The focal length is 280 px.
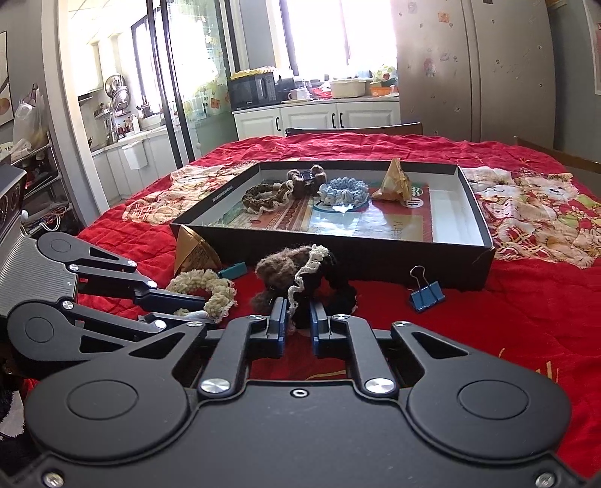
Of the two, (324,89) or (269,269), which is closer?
(269,269)

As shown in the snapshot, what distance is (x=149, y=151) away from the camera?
2586 millimetres

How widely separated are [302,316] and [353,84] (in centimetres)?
204.2

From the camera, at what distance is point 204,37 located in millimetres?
1896

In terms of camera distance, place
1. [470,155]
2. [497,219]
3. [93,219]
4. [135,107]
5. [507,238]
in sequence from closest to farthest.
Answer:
[507,238]
[497,219]
[470,155]
[93,219]
[135,107]

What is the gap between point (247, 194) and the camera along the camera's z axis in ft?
1.250

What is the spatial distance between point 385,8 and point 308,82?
3.128 ft

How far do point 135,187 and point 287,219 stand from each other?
3418mm

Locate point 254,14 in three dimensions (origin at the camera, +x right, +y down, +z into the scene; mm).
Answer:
(-406, -2048, 1958)

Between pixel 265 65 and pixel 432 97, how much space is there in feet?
5.374

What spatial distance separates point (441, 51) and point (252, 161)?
3.947 feet

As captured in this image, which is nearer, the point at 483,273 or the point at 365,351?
the point at 365,351

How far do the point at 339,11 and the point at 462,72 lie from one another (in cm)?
137.2

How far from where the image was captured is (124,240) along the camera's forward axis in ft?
1.244

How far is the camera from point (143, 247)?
344mm

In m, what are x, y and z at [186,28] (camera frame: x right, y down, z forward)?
(-0.942, -1.746, 1.723)

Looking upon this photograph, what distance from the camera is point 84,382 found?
4.4 centimetres

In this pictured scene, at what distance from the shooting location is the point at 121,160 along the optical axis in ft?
9.534

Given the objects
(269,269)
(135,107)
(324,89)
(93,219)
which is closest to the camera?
(269,269)

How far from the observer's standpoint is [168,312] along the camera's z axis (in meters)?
0.196

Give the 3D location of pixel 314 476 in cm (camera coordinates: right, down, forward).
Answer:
(0.3, 3.8, 3.2)

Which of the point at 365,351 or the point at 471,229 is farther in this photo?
the point at 471,229

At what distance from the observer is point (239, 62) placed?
2.226 m
